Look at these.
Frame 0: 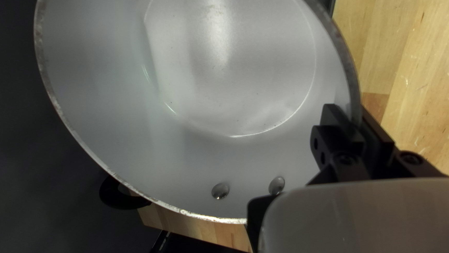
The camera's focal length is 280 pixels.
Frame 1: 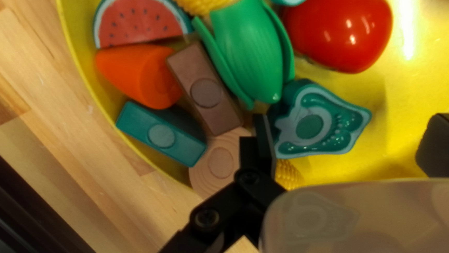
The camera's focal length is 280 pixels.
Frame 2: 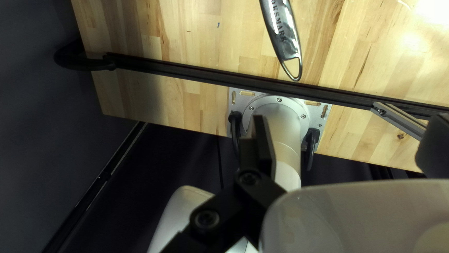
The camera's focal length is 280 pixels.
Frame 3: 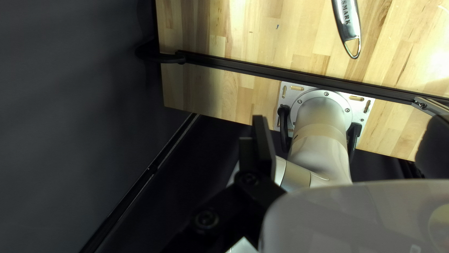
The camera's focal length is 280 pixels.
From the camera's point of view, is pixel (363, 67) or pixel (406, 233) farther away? Pixel (363, 67).
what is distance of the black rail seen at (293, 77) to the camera The black rail seen at (293, 77) sits about 554 mm away.
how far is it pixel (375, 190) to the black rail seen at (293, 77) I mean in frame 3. I get 502 mm.
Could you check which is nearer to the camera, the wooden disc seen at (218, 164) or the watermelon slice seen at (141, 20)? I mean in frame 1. That would be the watermelon slice.
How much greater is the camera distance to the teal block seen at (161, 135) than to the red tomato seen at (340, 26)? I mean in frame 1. Close to 31 mm.
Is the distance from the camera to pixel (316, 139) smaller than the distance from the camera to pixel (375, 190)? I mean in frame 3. Nope.
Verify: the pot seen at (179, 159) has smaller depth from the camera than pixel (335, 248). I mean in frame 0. Nope.
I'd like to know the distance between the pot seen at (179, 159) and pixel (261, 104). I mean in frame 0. Close to 79 mm.
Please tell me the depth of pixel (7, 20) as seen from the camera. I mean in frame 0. It's 401 mm away.
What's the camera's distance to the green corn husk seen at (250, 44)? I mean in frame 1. Depth: 130 mm.
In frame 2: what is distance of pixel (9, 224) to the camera Around 534 mm.
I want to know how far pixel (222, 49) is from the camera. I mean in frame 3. Close to 585 mm.
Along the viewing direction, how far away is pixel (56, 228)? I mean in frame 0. It's roughly 532 mm from the lens.
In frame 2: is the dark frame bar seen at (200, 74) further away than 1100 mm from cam Nope.
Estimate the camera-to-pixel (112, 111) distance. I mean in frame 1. That's 163 mm.
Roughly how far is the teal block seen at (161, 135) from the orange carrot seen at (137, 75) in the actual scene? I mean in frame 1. Roughly 37 mm in a straight line.
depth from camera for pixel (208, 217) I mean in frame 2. Looks like 93 mm.
